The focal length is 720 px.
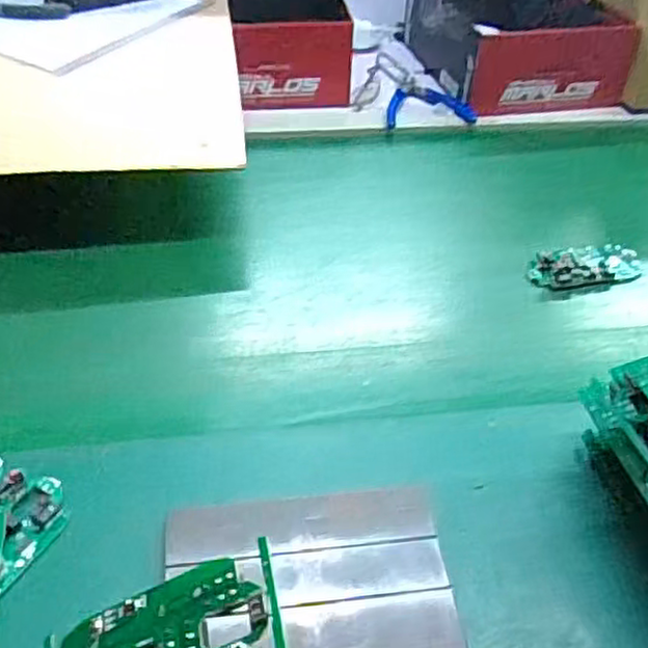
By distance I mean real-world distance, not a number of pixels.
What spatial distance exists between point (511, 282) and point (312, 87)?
33.0cm

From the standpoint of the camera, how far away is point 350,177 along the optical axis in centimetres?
71.3

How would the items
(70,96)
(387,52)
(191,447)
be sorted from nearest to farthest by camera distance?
(191,447) → (70,96) → (387,52)

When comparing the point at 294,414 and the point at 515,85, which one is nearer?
the point at 294,414

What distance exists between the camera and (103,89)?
2.050ft

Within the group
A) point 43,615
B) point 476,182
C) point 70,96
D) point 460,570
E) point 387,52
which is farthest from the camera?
point 387,52

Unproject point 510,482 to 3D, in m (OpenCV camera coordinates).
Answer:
(0.114, 0.097, 0.438)

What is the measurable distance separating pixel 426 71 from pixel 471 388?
496mm

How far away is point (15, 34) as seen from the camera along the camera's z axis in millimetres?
667

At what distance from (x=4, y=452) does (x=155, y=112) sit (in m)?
0.312

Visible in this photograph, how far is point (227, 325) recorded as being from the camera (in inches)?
21.28

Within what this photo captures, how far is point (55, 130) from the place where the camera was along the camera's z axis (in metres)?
0.594

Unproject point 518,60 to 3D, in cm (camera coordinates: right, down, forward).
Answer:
(19.7, -26.5, 74.2)

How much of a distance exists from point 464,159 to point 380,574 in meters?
0.494

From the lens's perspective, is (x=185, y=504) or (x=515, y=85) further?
(x=515, y=85)

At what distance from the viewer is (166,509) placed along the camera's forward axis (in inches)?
16.12

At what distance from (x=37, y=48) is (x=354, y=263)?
1.134 feet

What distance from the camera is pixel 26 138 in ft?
1.925

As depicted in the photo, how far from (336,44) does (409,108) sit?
10.1 cm

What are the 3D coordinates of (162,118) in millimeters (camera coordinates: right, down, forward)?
(-133, -169, 603)

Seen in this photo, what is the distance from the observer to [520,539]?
410 mm

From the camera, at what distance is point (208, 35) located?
69.4 cm

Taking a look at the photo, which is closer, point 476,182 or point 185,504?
point 185,504
